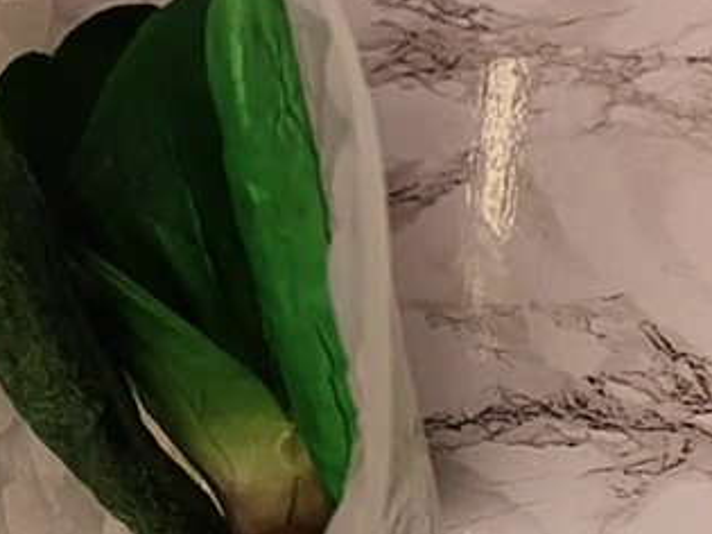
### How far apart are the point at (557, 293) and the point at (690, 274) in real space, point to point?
That's roughly 2.1 inches.

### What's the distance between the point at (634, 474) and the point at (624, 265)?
Around 3.2 inches, point to point.

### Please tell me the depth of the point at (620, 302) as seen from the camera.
It's 11.6 inches away.

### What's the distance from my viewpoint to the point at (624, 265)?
Roughly 11.6 inches.

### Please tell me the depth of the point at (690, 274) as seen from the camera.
11.3 inches or so.

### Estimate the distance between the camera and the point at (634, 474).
That's 11.4 inches.

